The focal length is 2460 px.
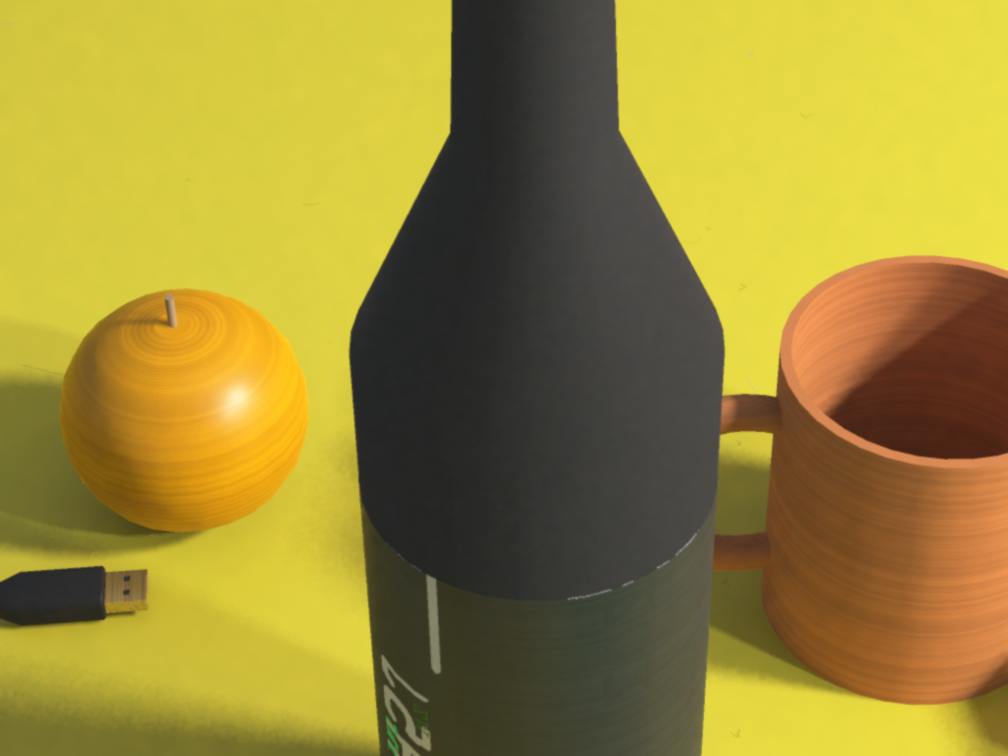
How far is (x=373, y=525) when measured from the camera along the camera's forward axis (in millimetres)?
511

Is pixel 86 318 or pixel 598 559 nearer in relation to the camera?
pixel 598 559

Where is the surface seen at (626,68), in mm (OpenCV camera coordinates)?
(44, -111, 887)

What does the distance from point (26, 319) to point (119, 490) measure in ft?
0.406

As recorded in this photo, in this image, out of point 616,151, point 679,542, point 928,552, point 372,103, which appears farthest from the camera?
point 372,103

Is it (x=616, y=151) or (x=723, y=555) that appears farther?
(x=723, y=555)

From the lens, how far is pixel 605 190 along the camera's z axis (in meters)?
0.457

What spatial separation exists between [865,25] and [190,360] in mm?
338

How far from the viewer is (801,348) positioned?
2.163 feet

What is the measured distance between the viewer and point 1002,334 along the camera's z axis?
67.1 centimetres

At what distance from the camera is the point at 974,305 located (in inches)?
26.38

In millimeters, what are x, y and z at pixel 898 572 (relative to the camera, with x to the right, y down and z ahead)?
(101, 50, 633)

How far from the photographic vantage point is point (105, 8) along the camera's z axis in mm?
921

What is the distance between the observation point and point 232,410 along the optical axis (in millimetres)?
679

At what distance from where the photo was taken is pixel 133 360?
0.680m

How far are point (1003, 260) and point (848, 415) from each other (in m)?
0.134

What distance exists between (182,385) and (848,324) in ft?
0.600
